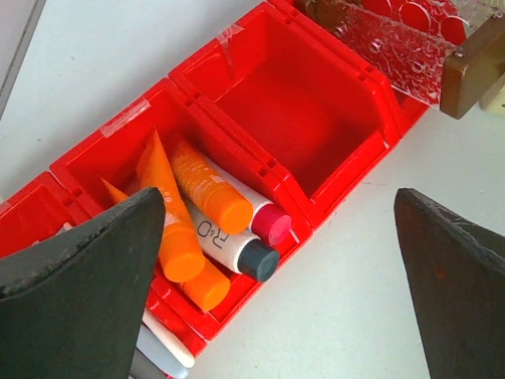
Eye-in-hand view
The orange toothpaste tube at [215, 197]: how wide?
3 centimeters
Tell me the distance between the camera and the orange toothpaste tube at [215, 197].
a) 32 centimeters
b) 57 centimeters
c) 101 centimeters
a)
